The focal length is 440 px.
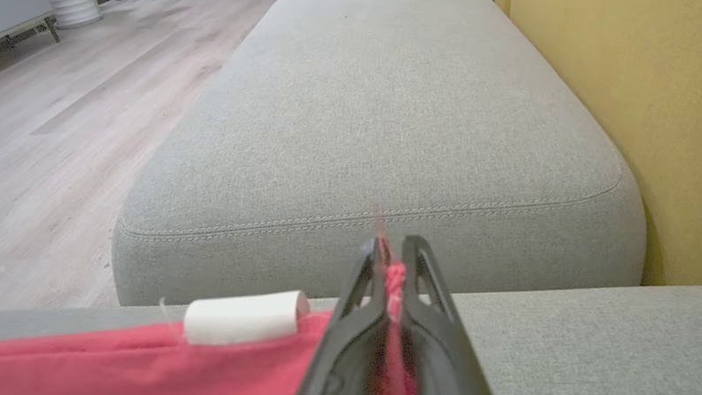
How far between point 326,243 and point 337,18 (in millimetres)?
569

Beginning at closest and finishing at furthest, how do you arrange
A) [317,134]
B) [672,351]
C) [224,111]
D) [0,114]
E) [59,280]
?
1. [672,351]
2. [317,134]
3. [224,111]
4. [59,280]
5. [0,114]

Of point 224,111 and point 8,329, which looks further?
point 224,111

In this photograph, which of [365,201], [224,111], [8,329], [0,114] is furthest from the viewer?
[0,114]

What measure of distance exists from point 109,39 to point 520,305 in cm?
283.9

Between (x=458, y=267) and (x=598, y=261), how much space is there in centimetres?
13.7

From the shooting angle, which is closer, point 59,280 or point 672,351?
point 672,351

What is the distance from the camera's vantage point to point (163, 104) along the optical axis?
162.7 centimetres

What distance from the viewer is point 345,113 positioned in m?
0.510

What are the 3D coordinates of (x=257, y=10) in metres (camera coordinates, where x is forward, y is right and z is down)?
(2.671, -0.545, -1.104)

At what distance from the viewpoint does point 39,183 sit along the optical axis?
127.0 cm

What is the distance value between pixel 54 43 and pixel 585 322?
10.256ft

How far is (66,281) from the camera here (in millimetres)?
912

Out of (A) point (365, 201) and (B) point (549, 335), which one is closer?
(B) point (549, 335)

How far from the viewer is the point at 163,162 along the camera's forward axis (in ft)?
1.668

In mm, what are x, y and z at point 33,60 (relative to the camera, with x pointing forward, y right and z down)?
(2374, -1629, -702)

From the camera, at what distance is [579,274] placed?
39.9 centimetres

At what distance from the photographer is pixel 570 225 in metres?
0.389

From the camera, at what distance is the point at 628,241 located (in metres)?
0.399

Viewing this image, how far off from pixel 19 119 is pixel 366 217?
182.7 cm

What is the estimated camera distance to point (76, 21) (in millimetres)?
2860

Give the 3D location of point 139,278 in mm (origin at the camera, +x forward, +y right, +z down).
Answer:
(444, -207, 80)

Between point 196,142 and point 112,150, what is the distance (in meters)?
1.011
